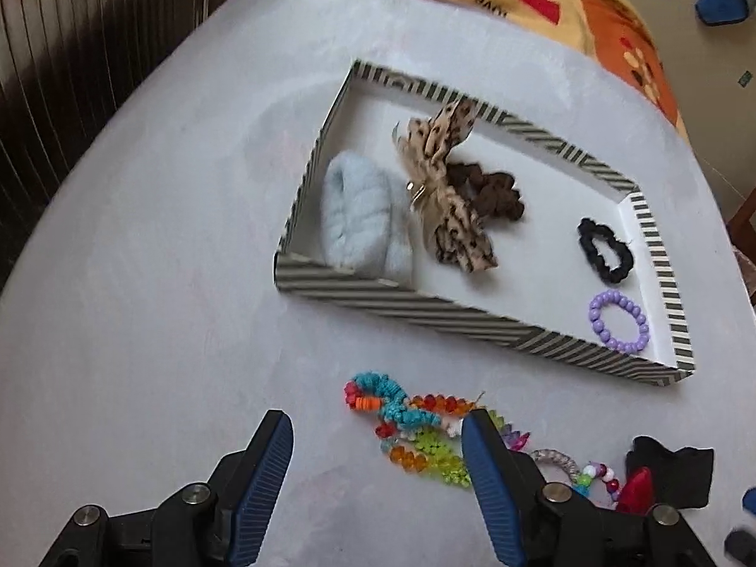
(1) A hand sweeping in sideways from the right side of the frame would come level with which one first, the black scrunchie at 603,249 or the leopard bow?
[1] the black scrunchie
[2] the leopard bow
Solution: 1
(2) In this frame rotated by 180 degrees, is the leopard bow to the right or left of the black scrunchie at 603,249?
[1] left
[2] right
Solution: 2
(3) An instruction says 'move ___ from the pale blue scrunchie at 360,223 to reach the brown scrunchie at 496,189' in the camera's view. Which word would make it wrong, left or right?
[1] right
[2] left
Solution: 2
